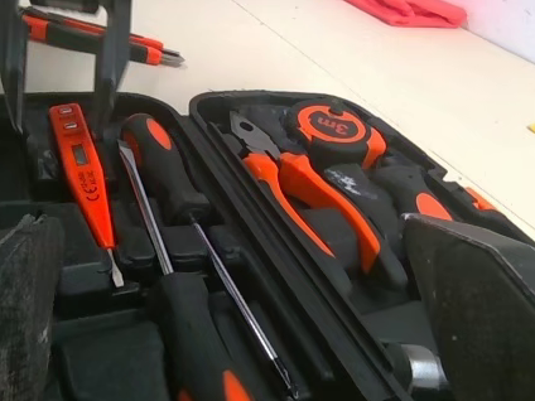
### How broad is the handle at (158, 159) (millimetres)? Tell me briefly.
For the handle at (158, 159), the width is 22 mm.

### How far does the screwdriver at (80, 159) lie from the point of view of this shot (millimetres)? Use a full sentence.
From where the picture was taken, the screwdriver at (80, 159) is about 250 mm away.

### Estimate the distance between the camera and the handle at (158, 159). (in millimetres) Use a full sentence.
In camera coordinates, the handle at (158, 159) has a depth of 264 mm.

